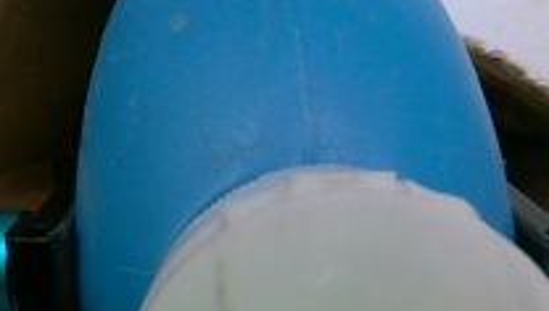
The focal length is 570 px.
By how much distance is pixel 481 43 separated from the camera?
28.7cm

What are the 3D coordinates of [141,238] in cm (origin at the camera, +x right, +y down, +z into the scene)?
(-1.8, 1.1, 7.4)

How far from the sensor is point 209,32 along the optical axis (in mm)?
81

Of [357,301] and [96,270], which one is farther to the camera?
[96,270]

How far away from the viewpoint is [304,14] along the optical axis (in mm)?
81

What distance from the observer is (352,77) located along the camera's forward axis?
7.8 centimetres

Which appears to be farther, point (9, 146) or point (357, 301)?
point (9, 146)

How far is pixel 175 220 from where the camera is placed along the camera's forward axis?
7.3cm

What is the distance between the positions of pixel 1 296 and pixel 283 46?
55 mm

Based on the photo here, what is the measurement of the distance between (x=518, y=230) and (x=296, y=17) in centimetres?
4.8

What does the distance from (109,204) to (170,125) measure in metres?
0.01

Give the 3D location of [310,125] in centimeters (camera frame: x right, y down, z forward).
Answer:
(0.4, -0.4, 7.4)

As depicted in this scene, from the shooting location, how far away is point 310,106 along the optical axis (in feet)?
0.25

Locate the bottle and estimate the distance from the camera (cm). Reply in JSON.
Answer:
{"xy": [283, 90], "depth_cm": 7.6}

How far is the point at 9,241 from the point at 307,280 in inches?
1.85

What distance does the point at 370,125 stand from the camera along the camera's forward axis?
2.99 inches

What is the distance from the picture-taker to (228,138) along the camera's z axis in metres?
0.07
